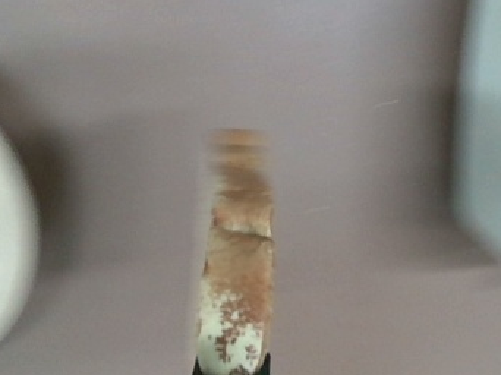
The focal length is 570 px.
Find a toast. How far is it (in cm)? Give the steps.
Pixel: (236, 261)
Edges: (203, 257), (274, 263)
Size in the image = √((274 - 203)² + (263 - 257)²) = 71 px
Physical size ≈ 2.0 cm
Distance = focal length · physical size / size in the image = 570 · 2.0 / 71 = 16.1 cm
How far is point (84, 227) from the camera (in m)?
0.494
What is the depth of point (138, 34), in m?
0.449
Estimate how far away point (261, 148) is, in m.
0.485
